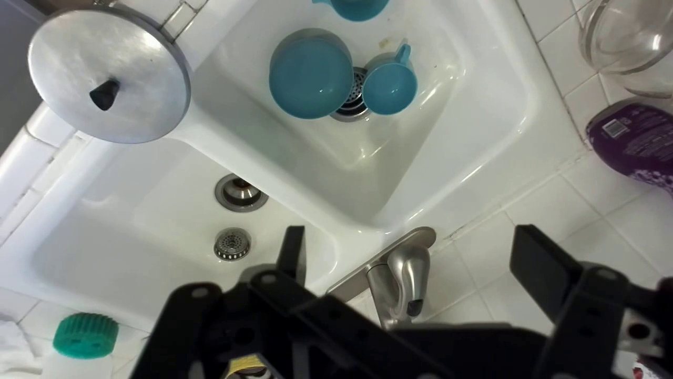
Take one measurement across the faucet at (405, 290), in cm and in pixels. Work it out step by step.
Physical size ≈ 9.0 cm
Edges: (393, 249), (413, 317)
Apparent size = sqrt((413 - 393)^2 + (317 - 249)^2) = 71 px
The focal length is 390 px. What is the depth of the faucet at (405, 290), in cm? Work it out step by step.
Depth = focal length * physical size / apparent size = 390 * 9.0 / 71 = 49.4 cm
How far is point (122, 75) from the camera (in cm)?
41.1
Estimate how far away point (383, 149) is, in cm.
80.8
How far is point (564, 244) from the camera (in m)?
0.610
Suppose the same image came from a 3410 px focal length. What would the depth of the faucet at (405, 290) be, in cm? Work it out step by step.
Depth = focal length * physical size / apparent size = 3410 * 9.0 / 71 = 432.3 cm
